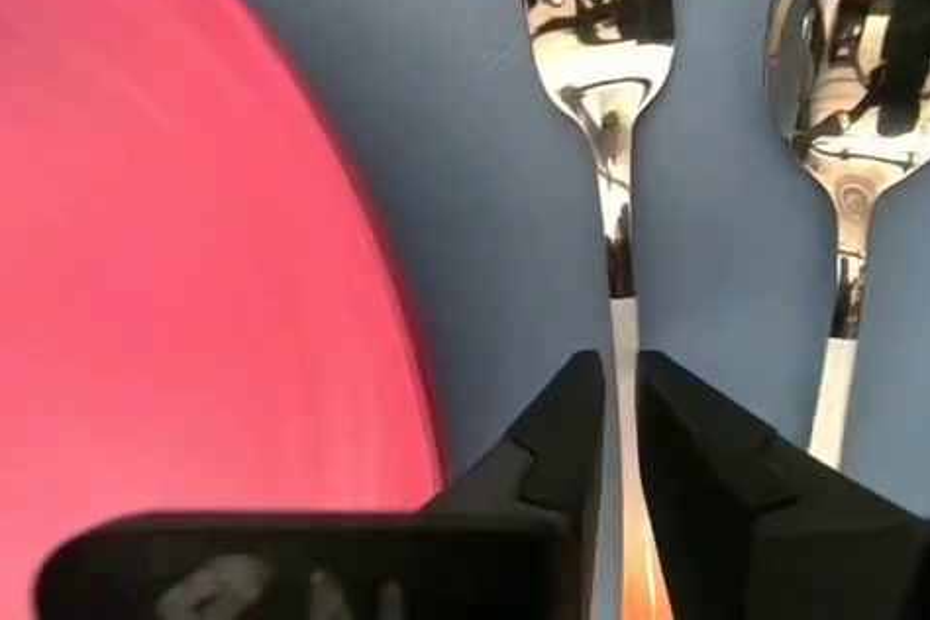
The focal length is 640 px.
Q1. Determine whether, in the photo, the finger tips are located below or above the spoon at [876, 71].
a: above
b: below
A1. b

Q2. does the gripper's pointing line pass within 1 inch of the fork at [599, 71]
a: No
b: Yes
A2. a

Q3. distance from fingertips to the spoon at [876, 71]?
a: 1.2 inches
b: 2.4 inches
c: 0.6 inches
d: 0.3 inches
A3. b

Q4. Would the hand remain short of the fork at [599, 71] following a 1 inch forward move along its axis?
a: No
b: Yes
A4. a

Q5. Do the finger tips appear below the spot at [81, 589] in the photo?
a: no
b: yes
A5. a

